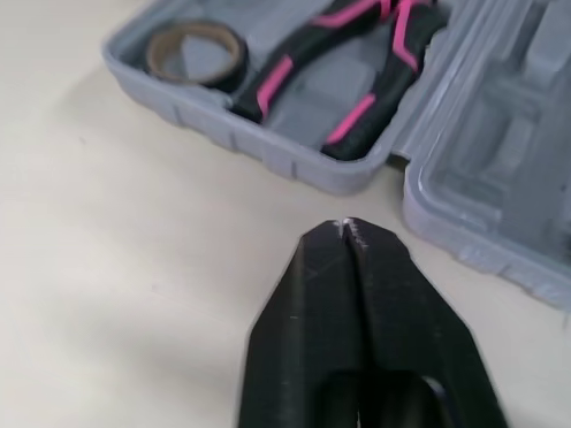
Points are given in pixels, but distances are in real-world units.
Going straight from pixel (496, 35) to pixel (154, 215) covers 159 mm.
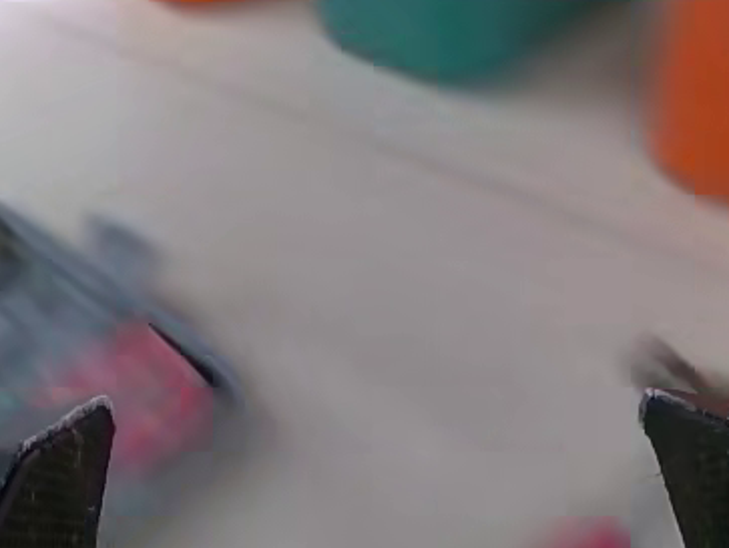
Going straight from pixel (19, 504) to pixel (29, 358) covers 258 mm.
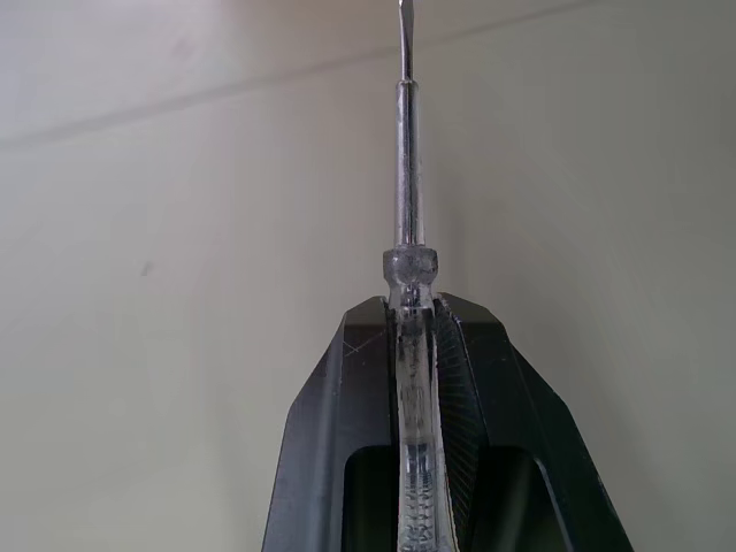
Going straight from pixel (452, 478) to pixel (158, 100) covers 220 mm.
